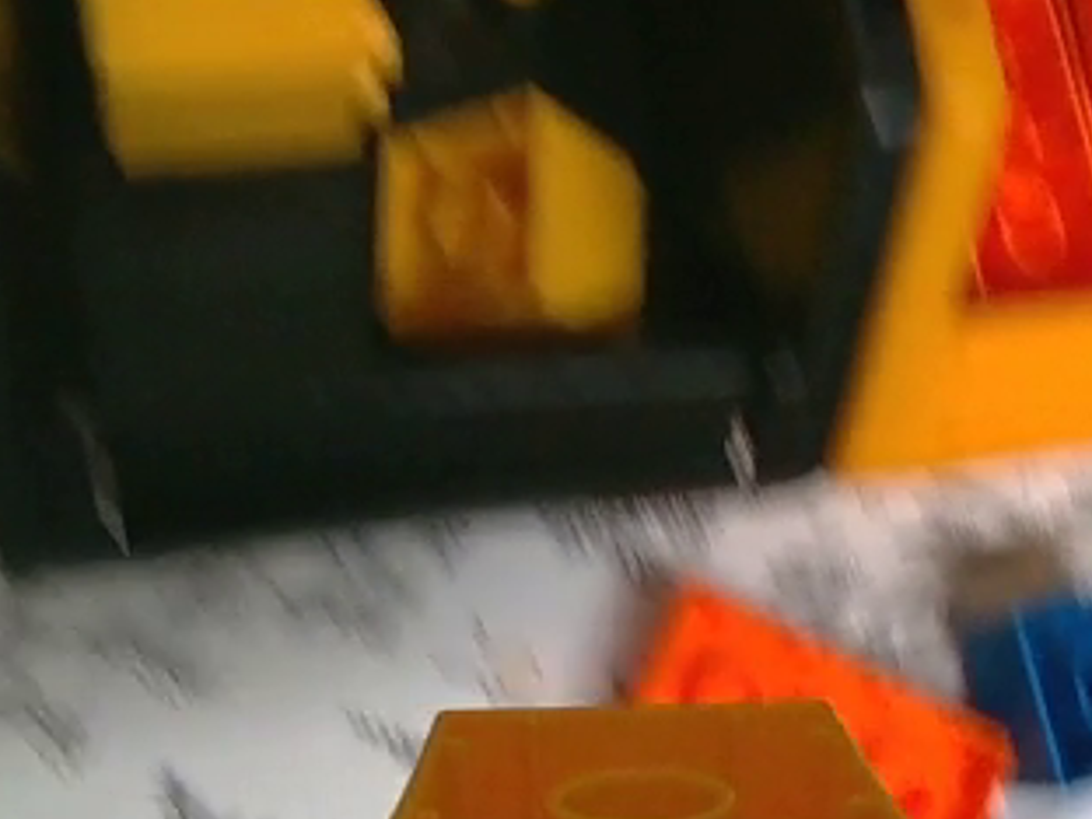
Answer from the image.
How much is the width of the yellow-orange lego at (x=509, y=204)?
Approximately 42 millimeters
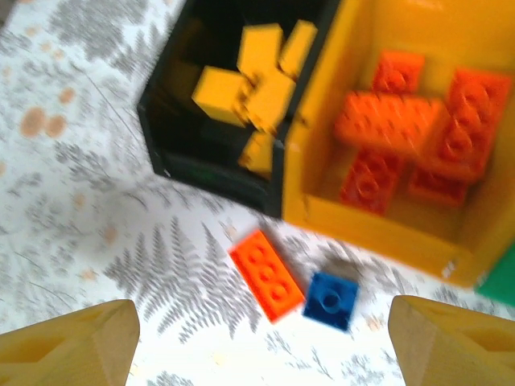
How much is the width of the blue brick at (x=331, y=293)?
Approximately 30 millimeters
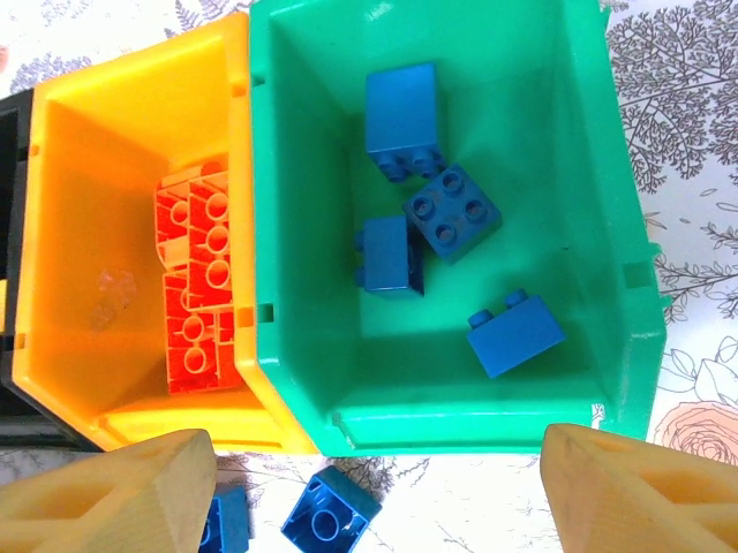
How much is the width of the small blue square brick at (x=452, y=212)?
Approximately 31 millimeters
